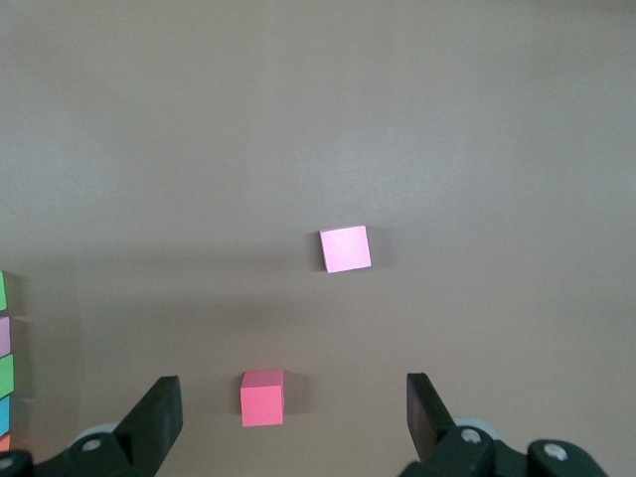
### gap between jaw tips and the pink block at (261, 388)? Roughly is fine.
429 millimeters

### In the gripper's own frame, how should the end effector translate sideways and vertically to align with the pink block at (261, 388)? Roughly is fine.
71 millimeters left / 199 millimeters down

